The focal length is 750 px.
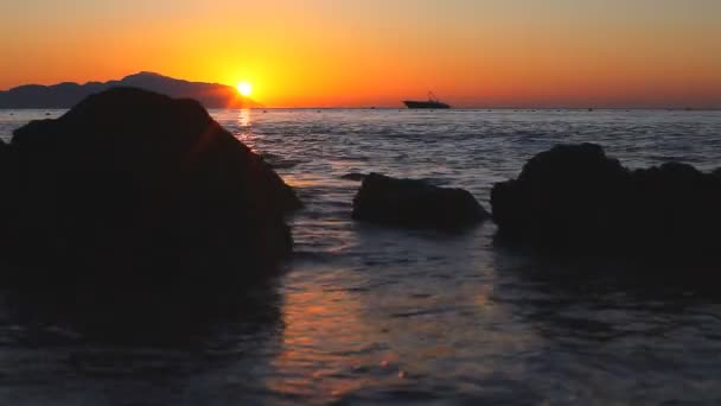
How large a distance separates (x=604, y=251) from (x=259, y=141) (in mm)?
39234

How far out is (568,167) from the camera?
11.7 meters

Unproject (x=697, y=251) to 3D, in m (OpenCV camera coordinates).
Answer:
(4.63, 0.66, 10.35)

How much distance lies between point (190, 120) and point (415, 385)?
6.16 meters

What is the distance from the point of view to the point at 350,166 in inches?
1047

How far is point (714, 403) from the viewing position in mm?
4965

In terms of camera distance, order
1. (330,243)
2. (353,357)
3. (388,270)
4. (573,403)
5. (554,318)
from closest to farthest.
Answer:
(573,403) → (353,357) → (554,318) → (388,270) → (330,243)

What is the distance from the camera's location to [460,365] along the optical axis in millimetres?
5695

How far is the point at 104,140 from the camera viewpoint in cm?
973

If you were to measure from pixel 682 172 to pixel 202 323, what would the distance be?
7614mm

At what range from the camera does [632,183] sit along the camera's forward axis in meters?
11.3

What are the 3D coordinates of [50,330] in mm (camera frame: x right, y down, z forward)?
(-2748, 1130, 6688)

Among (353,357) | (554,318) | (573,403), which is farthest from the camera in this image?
(554,318)

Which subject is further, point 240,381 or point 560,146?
point 560,146

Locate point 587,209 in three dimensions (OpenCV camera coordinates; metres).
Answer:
(3.37, 0.10, 11.20)

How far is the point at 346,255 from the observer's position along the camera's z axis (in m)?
10.5

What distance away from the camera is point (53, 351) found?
605cm

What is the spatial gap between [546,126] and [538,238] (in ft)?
224

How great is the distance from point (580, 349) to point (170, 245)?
4949 millimetres

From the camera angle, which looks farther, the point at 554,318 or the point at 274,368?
the point at 554,318

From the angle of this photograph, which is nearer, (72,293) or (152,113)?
(72,293)

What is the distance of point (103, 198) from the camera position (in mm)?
9250

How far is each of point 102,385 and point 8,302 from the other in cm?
313
